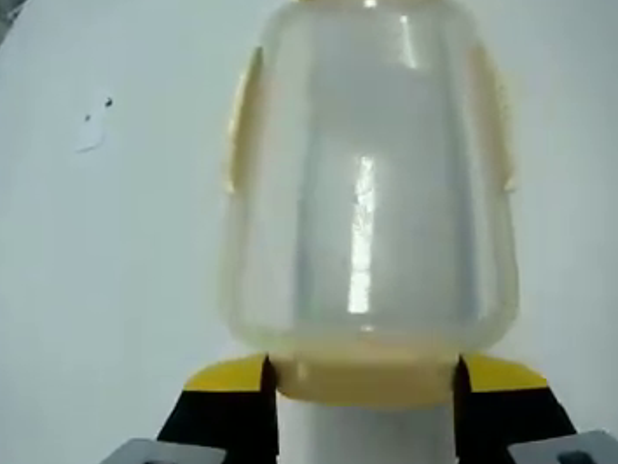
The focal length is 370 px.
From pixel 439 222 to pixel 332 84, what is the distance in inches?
4.10

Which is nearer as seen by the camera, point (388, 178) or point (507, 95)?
point (388, 178)

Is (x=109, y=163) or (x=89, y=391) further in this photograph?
(x=109, y=163)

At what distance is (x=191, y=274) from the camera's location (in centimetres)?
27.2

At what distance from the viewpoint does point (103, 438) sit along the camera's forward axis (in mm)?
263

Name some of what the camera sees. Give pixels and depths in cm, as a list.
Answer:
- white table [72, 236]: 32.1 cm

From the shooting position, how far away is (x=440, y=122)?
200 millimetres

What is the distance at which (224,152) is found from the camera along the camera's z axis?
29.0 cm

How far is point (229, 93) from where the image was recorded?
0.305m

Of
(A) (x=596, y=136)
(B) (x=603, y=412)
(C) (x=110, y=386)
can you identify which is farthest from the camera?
(C) (x=110, y=386)

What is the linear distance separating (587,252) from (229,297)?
24.9 centimetres

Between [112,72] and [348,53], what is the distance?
317mm

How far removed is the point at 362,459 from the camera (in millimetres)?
209

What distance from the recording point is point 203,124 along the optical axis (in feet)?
0.997

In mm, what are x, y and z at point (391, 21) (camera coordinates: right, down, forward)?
(50, -132, 201)

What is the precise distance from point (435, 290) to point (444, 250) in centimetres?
2.3

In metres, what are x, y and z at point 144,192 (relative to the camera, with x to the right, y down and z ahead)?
(-0.147, -0.030, 0.305)

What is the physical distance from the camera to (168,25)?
14.26 inches
